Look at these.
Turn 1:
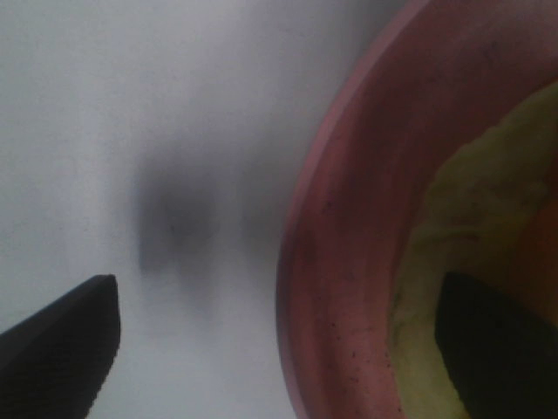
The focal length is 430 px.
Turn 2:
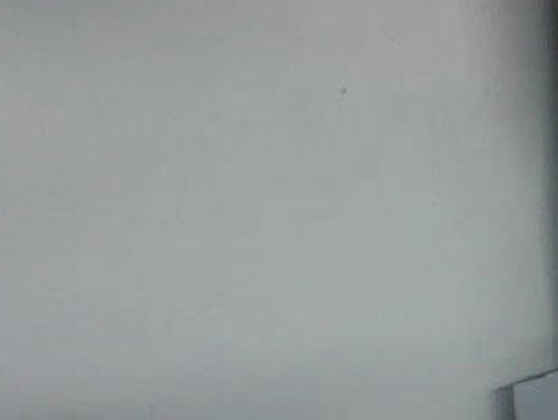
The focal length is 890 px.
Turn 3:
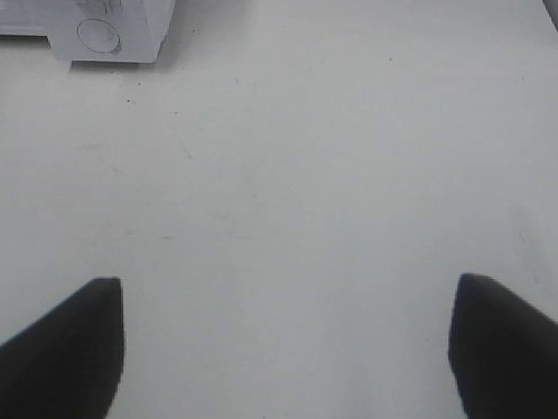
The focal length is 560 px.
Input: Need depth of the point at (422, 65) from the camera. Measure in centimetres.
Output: 53.8
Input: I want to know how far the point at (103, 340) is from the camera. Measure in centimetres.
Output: 10.8
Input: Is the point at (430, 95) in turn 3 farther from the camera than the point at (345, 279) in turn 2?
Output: Yes.
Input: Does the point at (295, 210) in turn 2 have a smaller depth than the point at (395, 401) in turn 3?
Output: Yes.
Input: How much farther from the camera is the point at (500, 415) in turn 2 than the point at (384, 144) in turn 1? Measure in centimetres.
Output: 20.2
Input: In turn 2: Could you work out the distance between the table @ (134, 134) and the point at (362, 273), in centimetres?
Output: 8.9
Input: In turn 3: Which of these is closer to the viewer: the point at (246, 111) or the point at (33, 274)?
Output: point at (33, 274)
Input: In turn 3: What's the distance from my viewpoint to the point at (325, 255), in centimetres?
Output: 40.7
